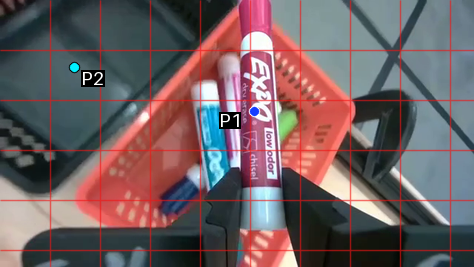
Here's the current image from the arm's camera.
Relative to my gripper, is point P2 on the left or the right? left
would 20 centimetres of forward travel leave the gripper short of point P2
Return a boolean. false
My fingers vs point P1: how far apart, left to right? 0.3 centimetres left
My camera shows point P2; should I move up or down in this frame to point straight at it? up
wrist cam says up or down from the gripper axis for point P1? up
